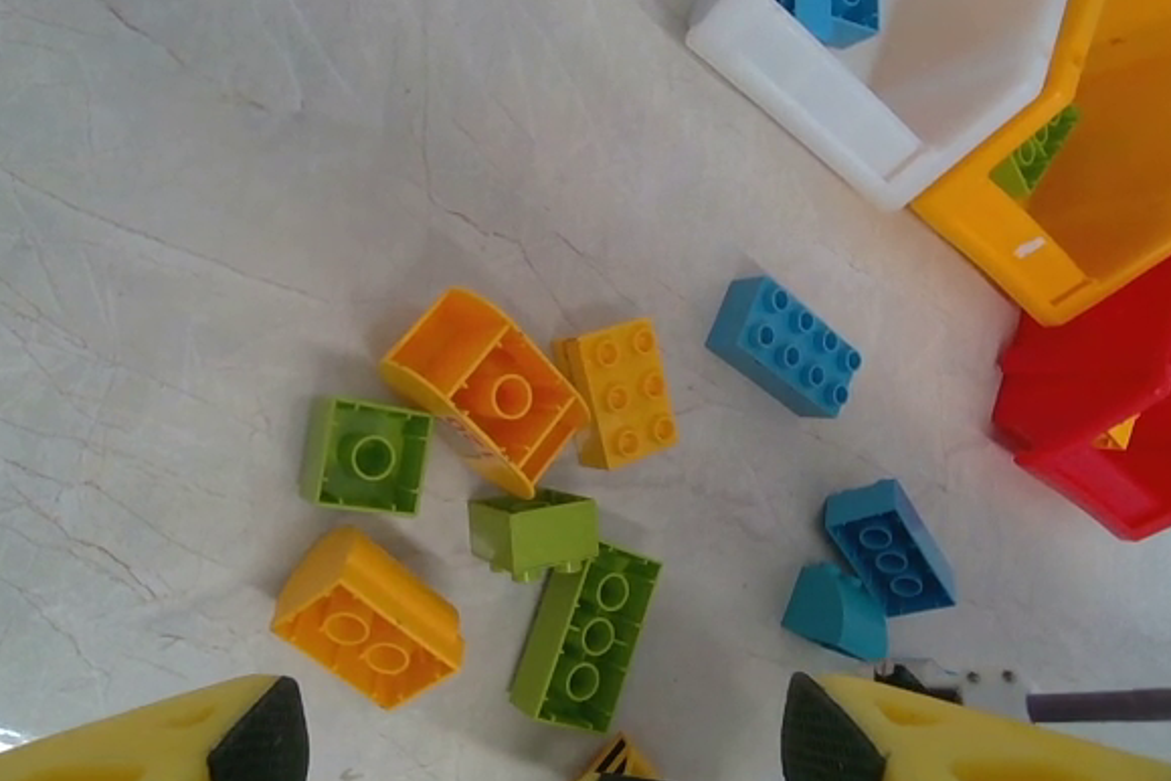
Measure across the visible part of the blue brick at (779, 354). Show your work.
Real size ≈ 3.5 cm
Opposite edges: (758, 383), (811, 312)
Size in pixels = sqrt((811 - 758)^2 + (383 - 312)^2) = 89 px
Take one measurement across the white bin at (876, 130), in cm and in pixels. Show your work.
Real size ≈ 12.4 cm
Opposite edges: (714, 68), (1048, 68)
Size in pixels = 1048 - 714 = 334 px
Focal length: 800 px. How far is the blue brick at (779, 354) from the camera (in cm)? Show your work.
Distance = focal length * real size / size in pixels = 800 * 3.5 / 89 = 31.5 cm
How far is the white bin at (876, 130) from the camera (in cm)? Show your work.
Distance = focal length * real size / size in pixels = 800 * 12.4 / 334 = 29.7 cm
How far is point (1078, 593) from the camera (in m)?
0.465
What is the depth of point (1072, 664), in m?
0.465
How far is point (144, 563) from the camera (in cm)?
22.3
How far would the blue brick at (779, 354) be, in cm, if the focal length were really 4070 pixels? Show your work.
Distance = focal length * real size / size in pixels = 4070 * 3.5 / 89 = 160.1 cm
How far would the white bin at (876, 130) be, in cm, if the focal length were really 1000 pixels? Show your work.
Distance = focal length * real size / size in pixels = 1000 * 12.4 / 334 = 37.1 cm
